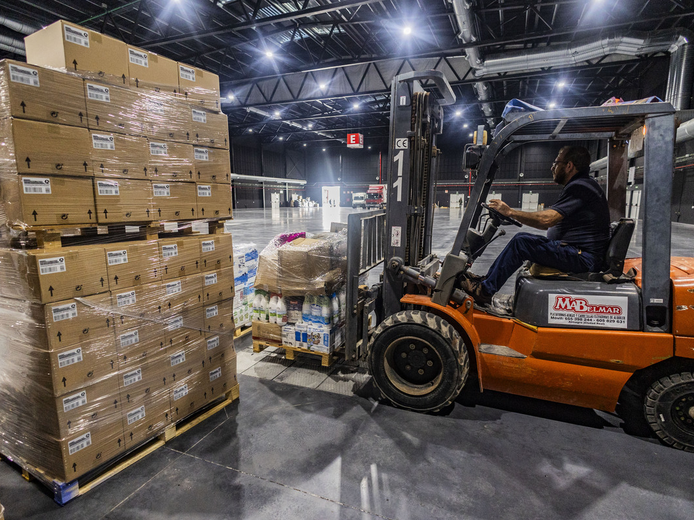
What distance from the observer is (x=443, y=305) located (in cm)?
310

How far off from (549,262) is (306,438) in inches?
92.2

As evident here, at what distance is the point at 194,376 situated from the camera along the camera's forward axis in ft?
9.90

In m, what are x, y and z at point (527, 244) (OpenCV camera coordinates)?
(1.46, -0.13, 2.91)

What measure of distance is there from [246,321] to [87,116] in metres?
3.50

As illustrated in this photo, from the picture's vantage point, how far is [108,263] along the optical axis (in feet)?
7.89

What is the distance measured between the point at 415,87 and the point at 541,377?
2.73 meters

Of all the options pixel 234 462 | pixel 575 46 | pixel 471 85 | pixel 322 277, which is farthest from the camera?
pixel 471 85

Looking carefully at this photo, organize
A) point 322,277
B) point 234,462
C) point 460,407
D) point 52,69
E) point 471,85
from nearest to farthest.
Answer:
point 52,69 → point 234,462 → point 460,407 → point 322,277 → point 471,85

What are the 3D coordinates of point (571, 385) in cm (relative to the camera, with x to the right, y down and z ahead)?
(173, 97, 278)

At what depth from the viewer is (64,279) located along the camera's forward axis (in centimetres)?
218

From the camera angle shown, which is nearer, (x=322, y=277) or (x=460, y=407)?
(x=460, y=407)

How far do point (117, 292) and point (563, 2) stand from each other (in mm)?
14229

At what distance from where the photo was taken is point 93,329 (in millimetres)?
2326

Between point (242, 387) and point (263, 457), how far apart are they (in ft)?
3.81

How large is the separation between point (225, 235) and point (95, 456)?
1.81m

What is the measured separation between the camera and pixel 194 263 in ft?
9.79

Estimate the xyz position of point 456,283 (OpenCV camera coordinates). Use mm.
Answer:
(954, 202, 3162)

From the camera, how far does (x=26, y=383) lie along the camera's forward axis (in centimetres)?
228

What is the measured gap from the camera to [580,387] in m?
2.76

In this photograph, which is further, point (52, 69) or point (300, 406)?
point (300, 406)

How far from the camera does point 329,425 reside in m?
2.97

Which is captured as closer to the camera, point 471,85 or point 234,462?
point 234,462
